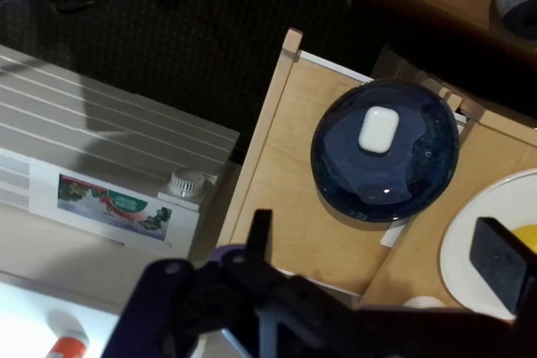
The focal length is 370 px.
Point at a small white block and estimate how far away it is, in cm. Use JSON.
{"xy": [379, 130], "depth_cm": 49.2}
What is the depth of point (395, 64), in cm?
88.2
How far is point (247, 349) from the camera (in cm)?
10.7
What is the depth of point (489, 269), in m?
0.147
